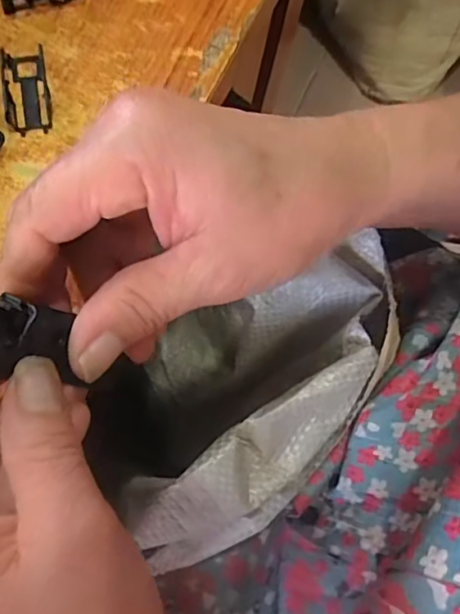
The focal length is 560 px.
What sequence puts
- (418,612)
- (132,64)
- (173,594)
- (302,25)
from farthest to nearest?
(302,25) → (173,594) → (132,64) → (418,612)

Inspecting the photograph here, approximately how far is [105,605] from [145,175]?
0.388 feet

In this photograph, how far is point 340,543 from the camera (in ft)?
1.00

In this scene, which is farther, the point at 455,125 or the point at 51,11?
the point at 51,11

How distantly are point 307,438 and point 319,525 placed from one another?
5.5 cm

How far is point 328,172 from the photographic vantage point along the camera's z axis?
179 mm

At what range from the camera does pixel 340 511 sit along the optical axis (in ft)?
1.05

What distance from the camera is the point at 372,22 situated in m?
0.94

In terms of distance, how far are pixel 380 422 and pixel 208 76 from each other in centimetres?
19.5

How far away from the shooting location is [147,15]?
277 millimetres

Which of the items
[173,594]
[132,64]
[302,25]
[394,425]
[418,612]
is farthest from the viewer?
[302,25]

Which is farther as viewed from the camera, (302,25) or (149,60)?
(302,25)

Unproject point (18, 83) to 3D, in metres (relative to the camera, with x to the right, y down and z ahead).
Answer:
(-0.098, -0.103, 0.259)

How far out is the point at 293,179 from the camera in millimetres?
174

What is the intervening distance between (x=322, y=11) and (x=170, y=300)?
0.99 m

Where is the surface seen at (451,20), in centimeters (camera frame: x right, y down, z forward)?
(33.8, -43.9, 92.4)

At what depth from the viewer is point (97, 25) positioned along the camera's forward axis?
0.896 ft

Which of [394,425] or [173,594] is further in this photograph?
[173,594]

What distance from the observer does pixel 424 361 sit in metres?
0.33

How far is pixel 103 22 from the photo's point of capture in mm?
274

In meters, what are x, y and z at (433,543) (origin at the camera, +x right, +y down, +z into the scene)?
(0.081, 0.095, 0.226)

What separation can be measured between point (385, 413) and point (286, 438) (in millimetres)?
55

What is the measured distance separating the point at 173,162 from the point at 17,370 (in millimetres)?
79
